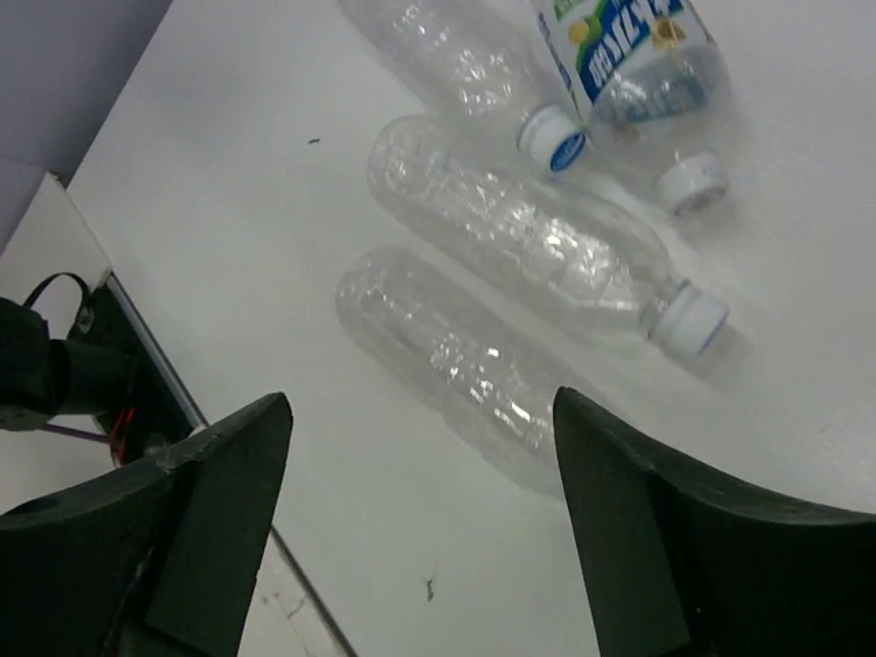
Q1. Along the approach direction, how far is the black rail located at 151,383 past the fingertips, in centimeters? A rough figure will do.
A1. 18 cm

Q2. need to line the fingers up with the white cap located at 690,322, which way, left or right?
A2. right

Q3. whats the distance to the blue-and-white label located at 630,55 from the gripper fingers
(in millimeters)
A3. 194 mm

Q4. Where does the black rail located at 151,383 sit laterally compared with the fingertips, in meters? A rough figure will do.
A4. 0.24 m to the left

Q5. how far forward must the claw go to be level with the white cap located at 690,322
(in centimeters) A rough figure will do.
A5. 7 cm

